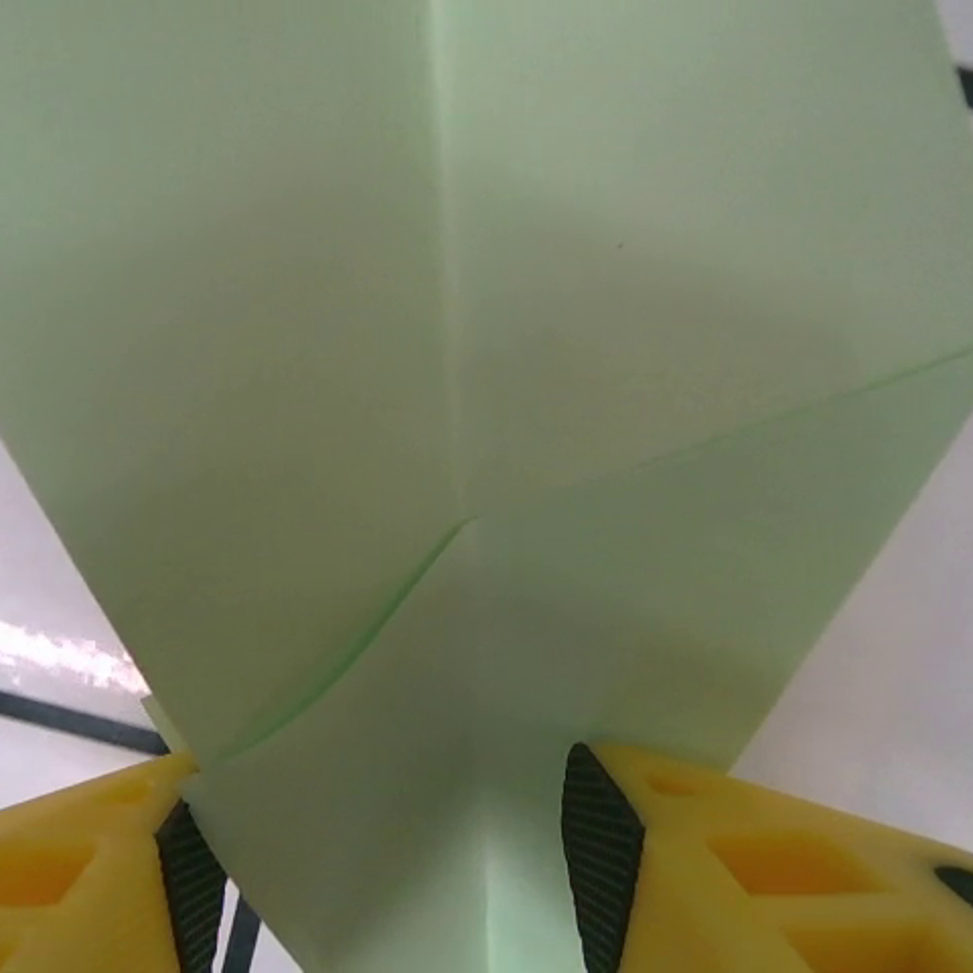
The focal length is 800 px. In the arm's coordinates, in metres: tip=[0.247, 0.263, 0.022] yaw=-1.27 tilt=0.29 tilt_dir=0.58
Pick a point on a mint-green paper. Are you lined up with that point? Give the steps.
Mint-green paper: at (629, 292)
Spot straight below the gripper: (403, 735)
Offset right in the image ≈ 0.028 m
Offset up in the image ≈ 0.057 m
Image right, in the arm's axes = (cos(yaw), sin(yaw)) = (cos(-1.27), sin(-1.27)) = (0.296, -0.955)
Image up, in the arm's axes = (-sin(yaw), cos(yaw)) = (0.955, 0.296)
Move = offset right × image right + offset up × image up = 0.028 × (0.296, -0.955) + 0.057 × (0.955, 0.296) = (0.063, -0.010) m
Goal = tip + move = (0.247, 0.263) + (0.063, -0.010) = (0.310, 0.253) m
Distance to move = √(0.063² + (-0.010)²) = 0.064 m
Lined up (within 0.02 m)? 0.064 ≥ 0.02, so no
